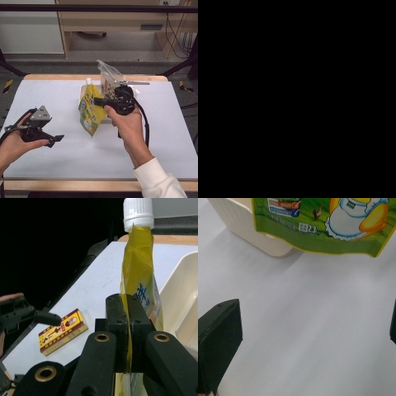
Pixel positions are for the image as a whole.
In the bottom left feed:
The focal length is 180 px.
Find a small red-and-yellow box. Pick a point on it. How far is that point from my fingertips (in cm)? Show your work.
Where the fingertips would meet: at (119, 310), depth: about 11.2 cm
Small red-and-yellow box: at (61, 332), depth: about 41.5 cm
Forward = object depth - fingertip depth = 41.5 - 11.2 = 30.3 cm
Right of the fingertips: about -10.9 cm
Down from the fingertips: about 7.2 cm
Total distance = sqrt(forward^2 + right^2 + down^2) = sqrt(30.3^2 + (-10.9)^2 + 7.2^2) = 33.0 cm
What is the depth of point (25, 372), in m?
0.419
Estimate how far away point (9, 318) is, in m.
0.241
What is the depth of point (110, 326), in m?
0.080
